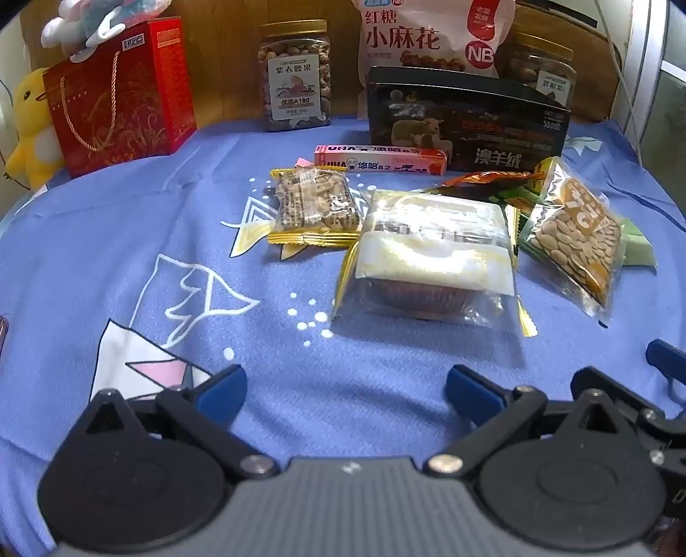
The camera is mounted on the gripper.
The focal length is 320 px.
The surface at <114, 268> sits 19.4 cm from the camera.
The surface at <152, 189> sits 26.8 cm from the camera.
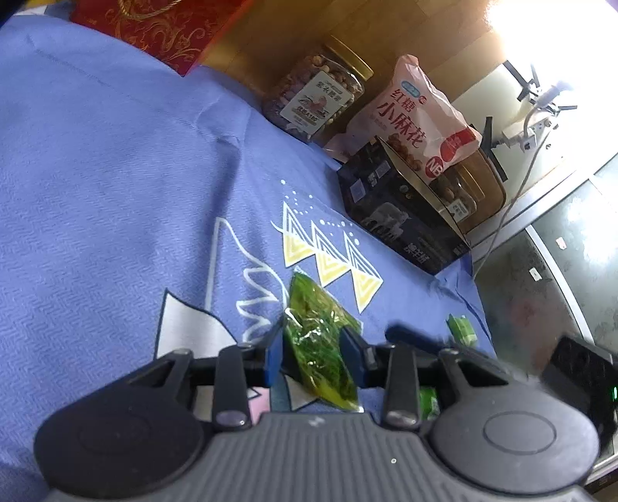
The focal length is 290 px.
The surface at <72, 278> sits 9.4 cm from the camera.
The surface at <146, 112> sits 17.7 cm from the camera.
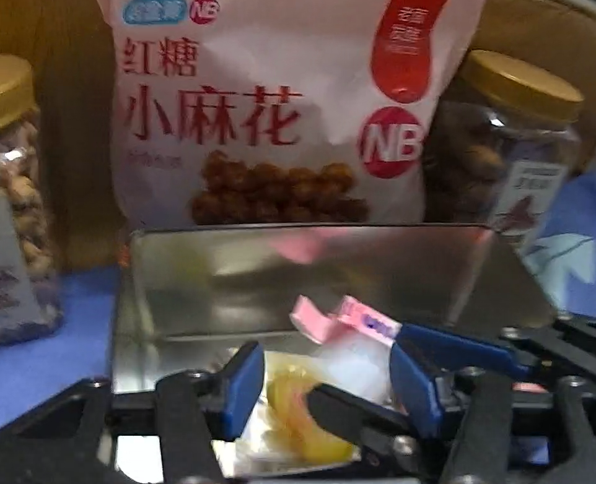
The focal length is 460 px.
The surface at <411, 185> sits 28.6 cm from the camera.
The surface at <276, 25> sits 22.0 cm from the camera.
